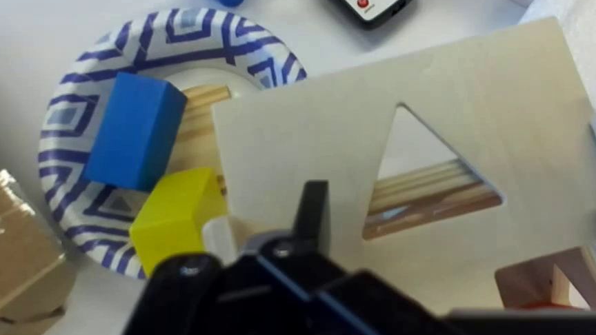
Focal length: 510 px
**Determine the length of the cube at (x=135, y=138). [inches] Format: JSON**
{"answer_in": 2.3}

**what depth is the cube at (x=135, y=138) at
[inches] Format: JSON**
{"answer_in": 10.3}

